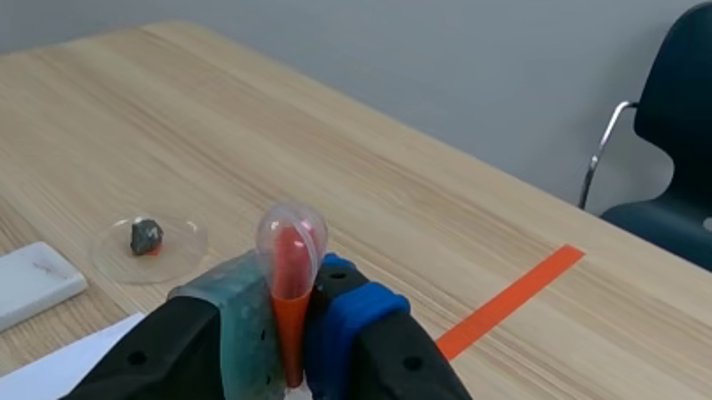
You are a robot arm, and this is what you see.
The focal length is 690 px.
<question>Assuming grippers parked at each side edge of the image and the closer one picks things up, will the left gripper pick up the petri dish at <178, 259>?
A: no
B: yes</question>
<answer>B: yes</answer>
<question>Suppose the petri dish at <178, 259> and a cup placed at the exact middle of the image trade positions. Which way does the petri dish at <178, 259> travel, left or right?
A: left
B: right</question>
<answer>B: right</answer>
